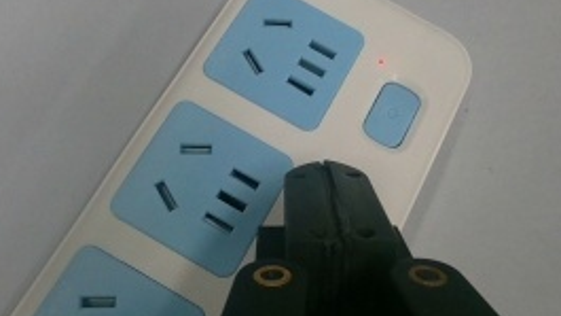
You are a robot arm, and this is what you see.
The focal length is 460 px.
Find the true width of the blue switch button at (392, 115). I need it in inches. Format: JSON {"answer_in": 0.4}
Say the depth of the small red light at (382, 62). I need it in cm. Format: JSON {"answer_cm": 12.4}
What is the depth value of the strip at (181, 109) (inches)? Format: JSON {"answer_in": 4.6}
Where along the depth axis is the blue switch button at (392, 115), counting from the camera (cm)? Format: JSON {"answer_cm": 12.1}
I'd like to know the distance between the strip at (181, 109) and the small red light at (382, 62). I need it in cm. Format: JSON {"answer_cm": 5.5}
